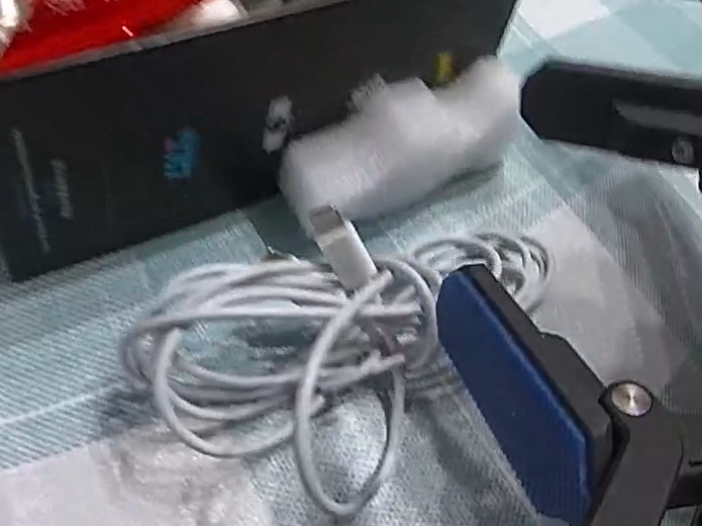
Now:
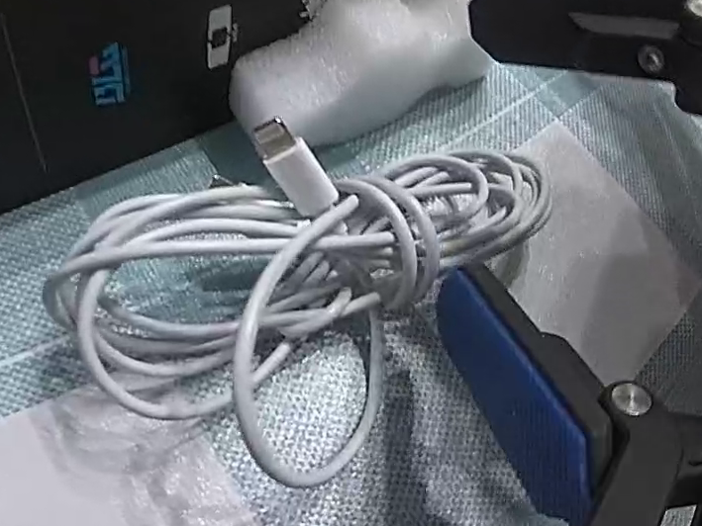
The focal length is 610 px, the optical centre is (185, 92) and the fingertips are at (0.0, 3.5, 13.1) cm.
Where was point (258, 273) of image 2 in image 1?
[307, 337]
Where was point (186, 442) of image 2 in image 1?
[229, 477]
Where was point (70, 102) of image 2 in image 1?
[142, 174]
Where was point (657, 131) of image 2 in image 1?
[655, 219]
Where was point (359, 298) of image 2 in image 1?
[387, 358]
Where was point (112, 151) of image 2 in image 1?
[169, 218]
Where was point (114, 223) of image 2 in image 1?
[186, 288]
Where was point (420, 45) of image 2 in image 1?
[450, 137]
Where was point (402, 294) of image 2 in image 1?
[423, 357]
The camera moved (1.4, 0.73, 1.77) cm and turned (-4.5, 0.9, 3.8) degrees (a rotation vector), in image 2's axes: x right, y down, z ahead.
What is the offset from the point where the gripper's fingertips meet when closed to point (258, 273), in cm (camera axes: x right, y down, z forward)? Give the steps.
Same point in image 1: (307, 337)
Lens distortion: too large to triangulate
Depth ≈ 14.0 cm
Right of the camera = (x - centre x) * depth / focal length = (258 - 185) * 14.0 / 610 = 1.7 cm
Down from the camera = (y - centre y) * depth / focal length = (273 - 92) * 14.0 / 610 = 4.2 cm
Offset = (right, down, depth) - fingertips = (1.7, 4.2, 14.0) - (0.0, 3.5, 13.1) = (1.7, 0.7, 0.9) cm
Between the fingers? maybe
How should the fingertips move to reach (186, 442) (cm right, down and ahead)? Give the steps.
Same point in image 1: (229, 477)
Lens distortion: too large to triangulate
Depth ≈ 11.3 cm
Right of the camera ≈ 0.0 cm
Down from the camera ≈ 7.4 cm
Offset = (right, down, depth) - fingertips = (0.0, 7.4, 11.3) - (0.0, 3.5, 13.1) = (0.0, 3.9, -1.8) cm
Between the fingers? no
